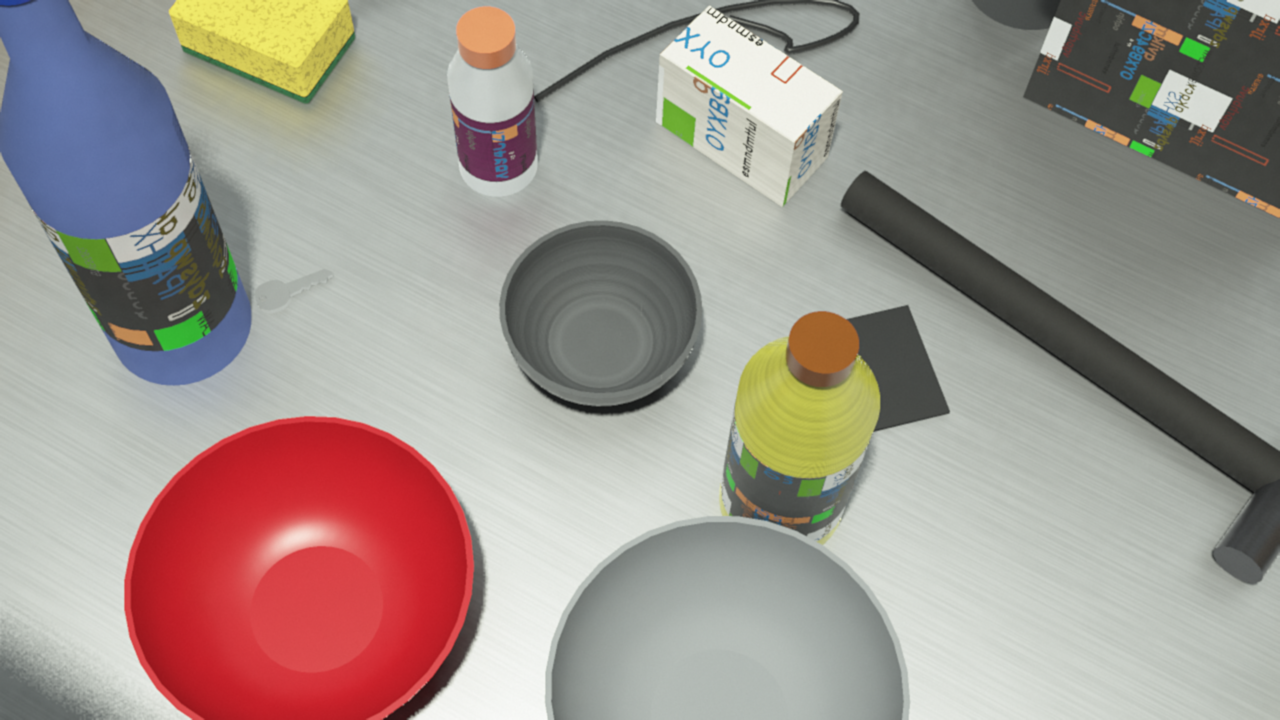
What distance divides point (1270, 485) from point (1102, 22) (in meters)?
0.264

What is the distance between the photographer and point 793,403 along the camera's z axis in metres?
0.699

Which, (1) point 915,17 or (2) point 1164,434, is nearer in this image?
(2) point 1164,434

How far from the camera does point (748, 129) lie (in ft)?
2.898

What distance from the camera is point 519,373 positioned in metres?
0.868

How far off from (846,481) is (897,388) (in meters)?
0.128

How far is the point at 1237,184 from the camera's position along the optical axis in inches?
36.26

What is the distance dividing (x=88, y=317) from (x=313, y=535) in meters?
0.185

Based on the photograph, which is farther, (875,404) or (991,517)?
(991,517)

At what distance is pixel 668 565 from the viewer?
0.786 m

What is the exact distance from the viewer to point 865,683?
76.6cm

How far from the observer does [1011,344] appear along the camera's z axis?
88.3 cm

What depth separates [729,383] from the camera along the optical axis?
86.8cm

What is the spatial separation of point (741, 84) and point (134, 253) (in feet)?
1.100

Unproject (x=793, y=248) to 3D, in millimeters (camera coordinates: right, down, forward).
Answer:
(87, -63, 908)

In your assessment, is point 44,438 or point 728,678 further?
point 44,438

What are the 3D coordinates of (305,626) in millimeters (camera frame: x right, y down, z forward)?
(-166, 132, 796)
